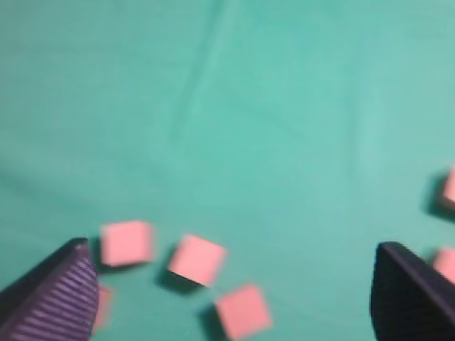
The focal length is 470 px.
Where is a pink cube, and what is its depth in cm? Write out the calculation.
Position in the image: (243, 311)
Endpoints: (221, 321), (266, 303)
Apparent size = sqrt((266 - 221)^2 + (321 - 303)^2) = 48 px
True size: about 3.4 cm
Distance from the camera = focal length * true size / apparent size = 470 * 3.4 / 48 = 33.3 cm
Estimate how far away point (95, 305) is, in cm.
11.3
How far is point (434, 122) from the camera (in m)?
0.41
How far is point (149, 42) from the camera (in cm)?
43.4
